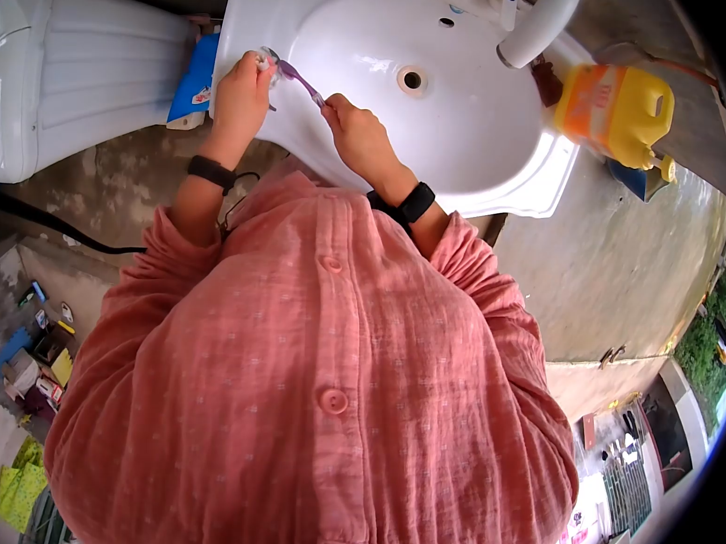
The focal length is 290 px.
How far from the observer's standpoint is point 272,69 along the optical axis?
26.0 centimetres

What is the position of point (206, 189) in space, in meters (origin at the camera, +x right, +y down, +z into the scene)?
(-0.173, -0.092, 0.277)

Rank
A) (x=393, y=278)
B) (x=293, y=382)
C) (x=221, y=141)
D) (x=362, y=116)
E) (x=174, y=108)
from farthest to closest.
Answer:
(x=174, y=108), (x=362, y=116), (x=221, y=141), (x=393, y=278), (x=293, y=382)

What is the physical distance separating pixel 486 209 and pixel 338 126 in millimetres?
287

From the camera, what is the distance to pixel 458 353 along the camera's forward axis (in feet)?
0.58

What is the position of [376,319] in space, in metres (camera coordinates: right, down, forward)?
(0.009, 0.030, 0.181)

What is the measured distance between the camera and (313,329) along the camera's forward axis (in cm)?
16.5

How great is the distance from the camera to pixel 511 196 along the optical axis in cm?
43.6

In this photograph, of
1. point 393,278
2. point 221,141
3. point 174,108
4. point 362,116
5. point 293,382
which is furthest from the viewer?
point 174,108

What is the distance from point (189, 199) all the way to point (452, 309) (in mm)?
284

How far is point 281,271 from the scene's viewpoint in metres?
0.18

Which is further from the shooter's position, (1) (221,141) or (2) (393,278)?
(1) (221,141)

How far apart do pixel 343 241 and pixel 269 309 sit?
84 millimetres

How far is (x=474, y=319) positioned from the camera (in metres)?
0.20

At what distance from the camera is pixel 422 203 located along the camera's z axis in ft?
1.01

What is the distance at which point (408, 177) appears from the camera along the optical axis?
31.3cm

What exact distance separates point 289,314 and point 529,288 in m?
1.60

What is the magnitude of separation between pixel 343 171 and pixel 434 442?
0.36 metres

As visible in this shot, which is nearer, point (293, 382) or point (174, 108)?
point (293, 382)

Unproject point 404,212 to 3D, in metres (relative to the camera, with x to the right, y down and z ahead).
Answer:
(0.045, -0.063, 0.303)

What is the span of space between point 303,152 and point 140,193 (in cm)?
122.9

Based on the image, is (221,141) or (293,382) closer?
(293,382)

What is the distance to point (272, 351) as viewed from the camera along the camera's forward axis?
15.2 cm
